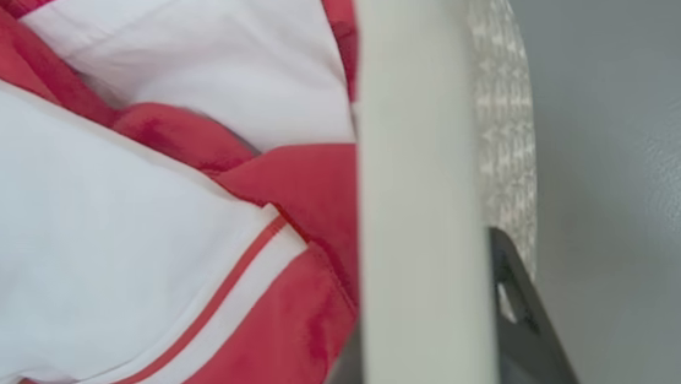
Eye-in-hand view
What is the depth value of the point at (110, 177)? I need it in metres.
approx. 0.168 metres

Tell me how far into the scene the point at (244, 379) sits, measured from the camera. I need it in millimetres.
approx. 190 millimetres

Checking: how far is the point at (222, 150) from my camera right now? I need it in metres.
approx. 0.183 metres

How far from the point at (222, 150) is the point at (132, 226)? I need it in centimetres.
approx. 3.2 centimetres

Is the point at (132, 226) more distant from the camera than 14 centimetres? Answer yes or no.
yes

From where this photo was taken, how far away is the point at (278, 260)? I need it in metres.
approx. 0.175 metres

